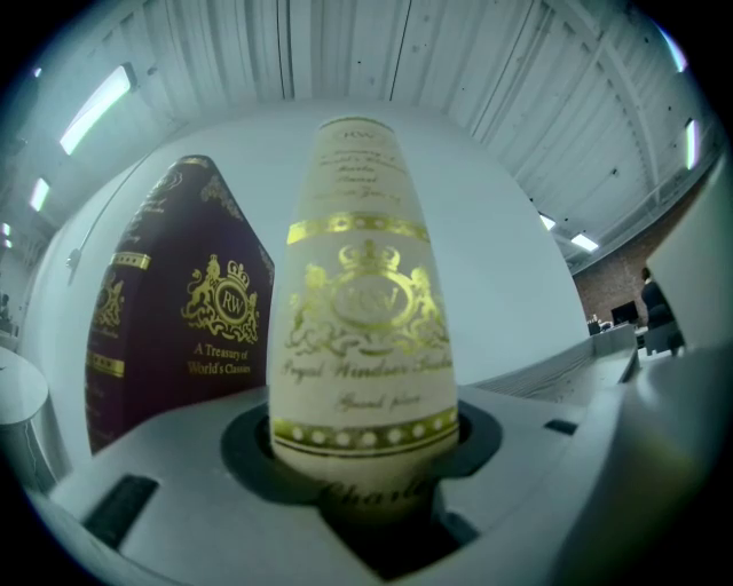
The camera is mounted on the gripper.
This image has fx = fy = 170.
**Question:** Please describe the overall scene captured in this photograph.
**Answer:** The photograph is a wide-angle view of an indoor space with a white wall, a ribbed pale ceiling and bright strip lights. A cream object with gold decoration and lettering stands upright in the foreground, beside a dark maroon box-like or book-like item bearing a gold crest. A brick wall and a dark-clothed figure are visible in the background on the right.

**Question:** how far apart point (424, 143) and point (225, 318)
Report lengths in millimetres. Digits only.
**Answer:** 741

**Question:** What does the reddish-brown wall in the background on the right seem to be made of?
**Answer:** It seems to be brick.

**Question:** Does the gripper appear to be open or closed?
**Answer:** It cannot be clearly determined.

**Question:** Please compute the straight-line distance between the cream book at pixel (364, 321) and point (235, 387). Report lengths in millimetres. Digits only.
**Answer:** 137

